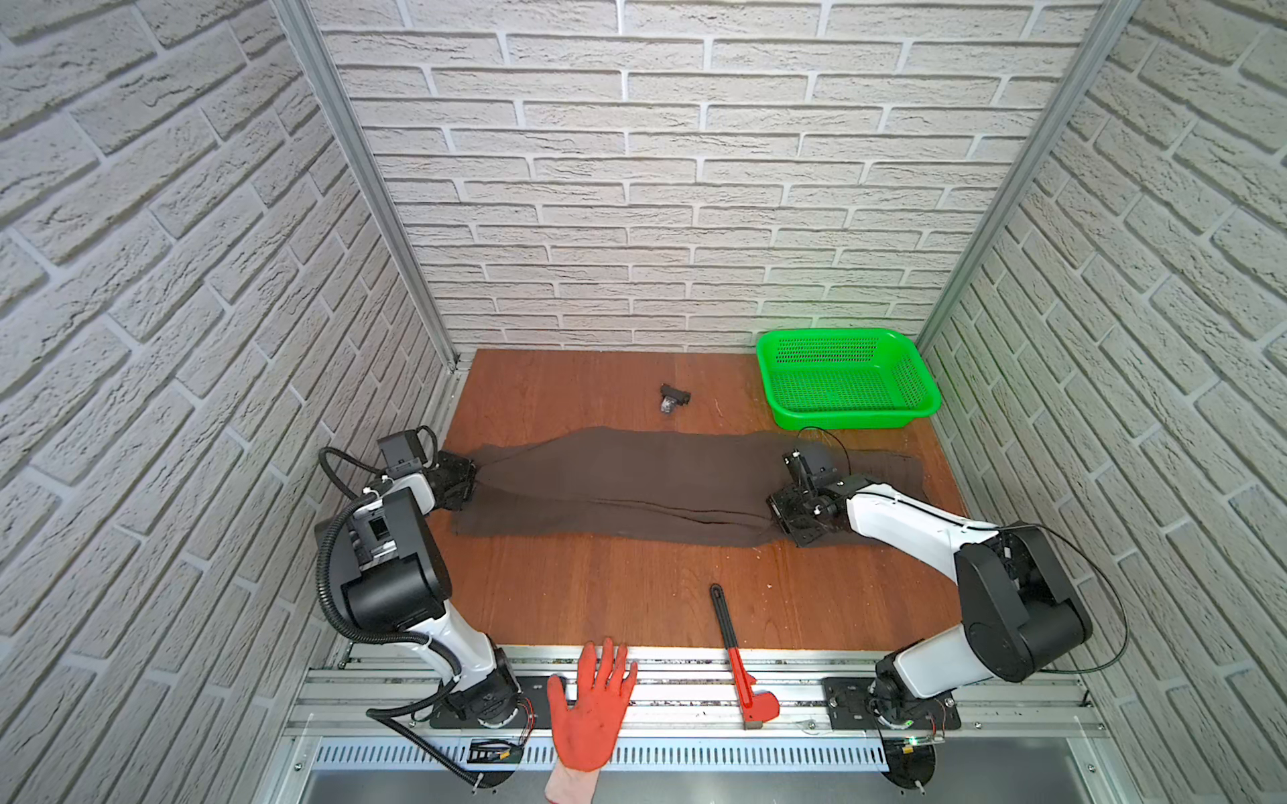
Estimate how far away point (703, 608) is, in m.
0.85
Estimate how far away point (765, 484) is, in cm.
97.6
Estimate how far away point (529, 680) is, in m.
0.76
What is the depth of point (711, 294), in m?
1.14
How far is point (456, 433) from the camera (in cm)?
110.1
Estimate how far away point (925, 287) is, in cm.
113.1
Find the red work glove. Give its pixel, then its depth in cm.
(594, 724), 71.8 cm
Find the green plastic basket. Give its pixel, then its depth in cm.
(868, 378), 121.9 cm
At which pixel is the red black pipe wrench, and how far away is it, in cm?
(756, 707), 74.3 cm
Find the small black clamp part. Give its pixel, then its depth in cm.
(670, 397), 113.9 cm
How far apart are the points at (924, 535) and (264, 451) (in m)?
0.86
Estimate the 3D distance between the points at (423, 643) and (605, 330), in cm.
85.2
